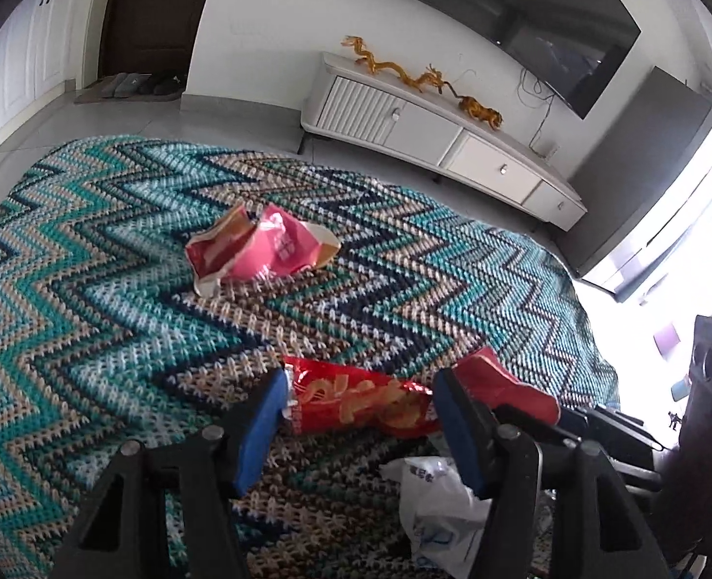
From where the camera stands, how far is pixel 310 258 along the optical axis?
15.0 centimetres

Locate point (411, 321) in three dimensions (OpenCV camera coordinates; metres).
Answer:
(0.033, 0.019, 0.174)

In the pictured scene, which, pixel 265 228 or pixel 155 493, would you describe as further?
pixel 265 228

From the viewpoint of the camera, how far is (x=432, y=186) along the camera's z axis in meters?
1.42

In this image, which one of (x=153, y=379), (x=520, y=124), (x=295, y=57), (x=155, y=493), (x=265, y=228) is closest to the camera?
(x=155, y=493)

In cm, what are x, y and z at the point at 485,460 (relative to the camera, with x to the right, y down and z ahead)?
(3.5, 4.6, 6.6)

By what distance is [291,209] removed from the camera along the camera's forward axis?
188mm

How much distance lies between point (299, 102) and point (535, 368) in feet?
4.71

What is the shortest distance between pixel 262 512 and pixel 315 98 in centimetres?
123.2

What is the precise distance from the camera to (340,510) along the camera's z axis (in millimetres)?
99

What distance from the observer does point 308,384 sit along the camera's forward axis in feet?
0.38

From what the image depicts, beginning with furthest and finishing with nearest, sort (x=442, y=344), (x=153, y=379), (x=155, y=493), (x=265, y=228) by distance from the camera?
(x=442, y=344)
(x=265, y=228)
(x=153, y=379)
(x=155, y=493)

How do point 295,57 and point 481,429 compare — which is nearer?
point 481,429

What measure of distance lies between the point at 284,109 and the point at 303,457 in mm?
1520

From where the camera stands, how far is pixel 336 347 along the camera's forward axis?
0.478 feet

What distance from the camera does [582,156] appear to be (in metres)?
1.51

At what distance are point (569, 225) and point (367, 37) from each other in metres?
1.70

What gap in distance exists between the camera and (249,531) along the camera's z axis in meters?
0.08

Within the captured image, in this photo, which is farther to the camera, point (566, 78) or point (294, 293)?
point (566, 78)

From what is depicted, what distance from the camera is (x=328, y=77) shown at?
0.89 metres

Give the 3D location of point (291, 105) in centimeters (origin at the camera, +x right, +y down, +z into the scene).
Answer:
(-30.9, -87.2, 120.5)

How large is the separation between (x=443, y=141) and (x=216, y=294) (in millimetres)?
1291
